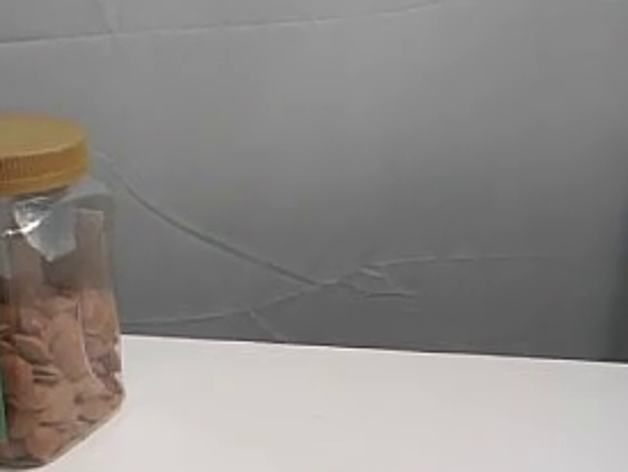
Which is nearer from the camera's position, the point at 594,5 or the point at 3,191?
the point at 3,191

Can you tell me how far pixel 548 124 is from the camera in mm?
937

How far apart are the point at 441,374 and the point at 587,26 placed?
379 mm

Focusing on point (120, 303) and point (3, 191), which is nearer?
point (3, 191)

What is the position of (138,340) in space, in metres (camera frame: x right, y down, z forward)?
(-0.107, 0.064, 0.692)

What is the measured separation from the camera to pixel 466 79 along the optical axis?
928 millimetres

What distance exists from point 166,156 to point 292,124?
0.110 m

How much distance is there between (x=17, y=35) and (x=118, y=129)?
10.7 cm

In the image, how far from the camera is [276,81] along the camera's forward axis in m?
0.936

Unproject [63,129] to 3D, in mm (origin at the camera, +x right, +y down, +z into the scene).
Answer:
(-126, -53, 576)

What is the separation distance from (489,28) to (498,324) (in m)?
0.259

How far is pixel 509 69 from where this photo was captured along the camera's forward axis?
3.030ft

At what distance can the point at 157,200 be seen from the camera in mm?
972

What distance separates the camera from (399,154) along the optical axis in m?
0.952

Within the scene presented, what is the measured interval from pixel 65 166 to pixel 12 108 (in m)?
0.432

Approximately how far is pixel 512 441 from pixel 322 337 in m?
0.434

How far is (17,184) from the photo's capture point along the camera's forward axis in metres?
0.527

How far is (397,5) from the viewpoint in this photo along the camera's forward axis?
912mm

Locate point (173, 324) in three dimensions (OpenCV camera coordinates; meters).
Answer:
(-0.125, 0.079, 1.005)

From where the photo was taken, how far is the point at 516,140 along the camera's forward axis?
94.3 cm
